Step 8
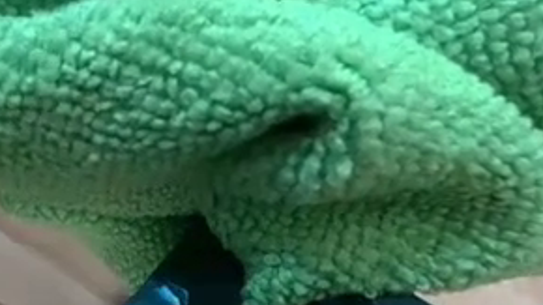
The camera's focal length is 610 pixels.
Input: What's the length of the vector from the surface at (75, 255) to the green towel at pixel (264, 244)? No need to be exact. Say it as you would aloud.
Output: two hundred seventy-two millimetres
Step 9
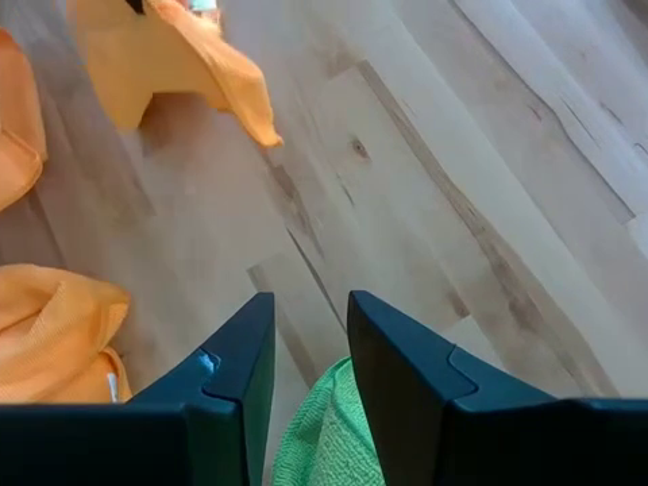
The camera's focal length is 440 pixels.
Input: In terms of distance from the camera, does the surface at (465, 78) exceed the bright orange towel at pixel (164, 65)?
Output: yep
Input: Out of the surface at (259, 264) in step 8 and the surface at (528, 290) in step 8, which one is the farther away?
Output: the surface at (528, 290) in step 8
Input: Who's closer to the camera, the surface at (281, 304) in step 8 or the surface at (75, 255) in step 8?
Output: the surface at (281, 304) in step 8
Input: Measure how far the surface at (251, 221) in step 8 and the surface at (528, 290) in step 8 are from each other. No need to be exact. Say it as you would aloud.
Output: three hundred thirty-eight millimetres
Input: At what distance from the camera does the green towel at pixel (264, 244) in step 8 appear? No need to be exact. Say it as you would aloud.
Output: eighty-three millimetres
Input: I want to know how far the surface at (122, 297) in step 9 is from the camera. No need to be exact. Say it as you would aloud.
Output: three hundred thirty millimetres
